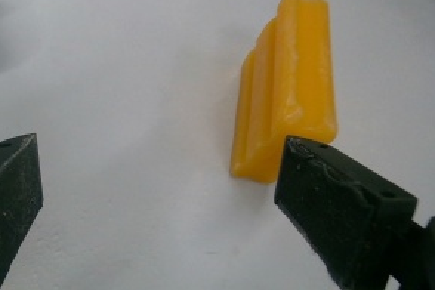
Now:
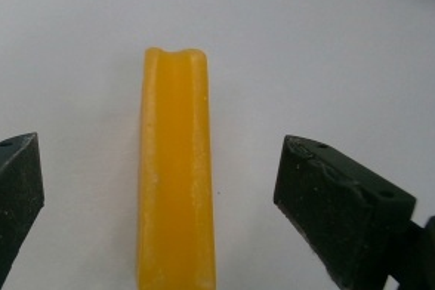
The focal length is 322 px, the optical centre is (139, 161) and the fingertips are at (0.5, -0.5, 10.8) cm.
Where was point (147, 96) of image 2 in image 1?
[285, 36]
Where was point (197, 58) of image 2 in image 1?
[323, 10]
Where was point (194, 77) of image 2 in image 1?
[321, 25]
